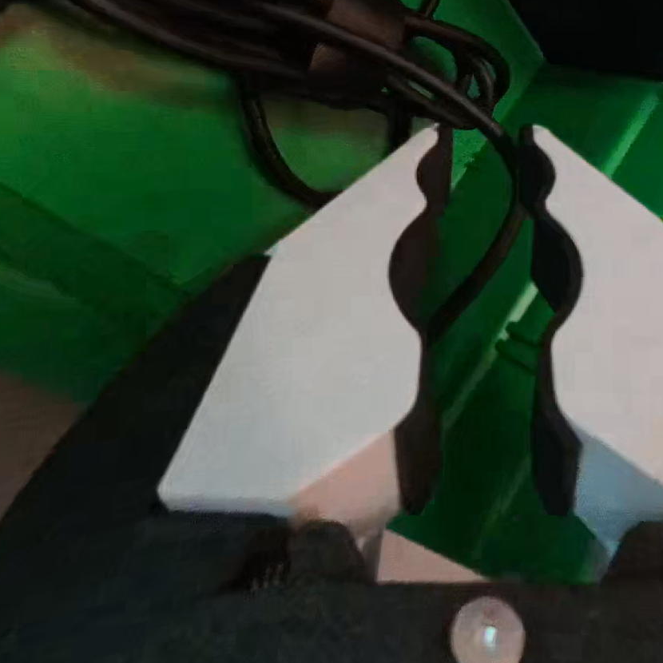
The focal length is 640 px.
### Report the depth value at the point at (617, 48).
Roughly 17.0 centimetres.

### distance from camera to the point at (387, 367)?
Roughly 8.0 centimetres.

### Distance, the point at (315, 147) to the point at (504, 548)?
Roughly 11.4 centimetres.

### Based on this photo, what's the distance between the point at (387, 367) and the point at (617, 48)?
Roughly 15.0 centimetres.

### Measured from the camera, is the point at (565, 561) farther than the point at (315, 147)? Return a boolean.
False

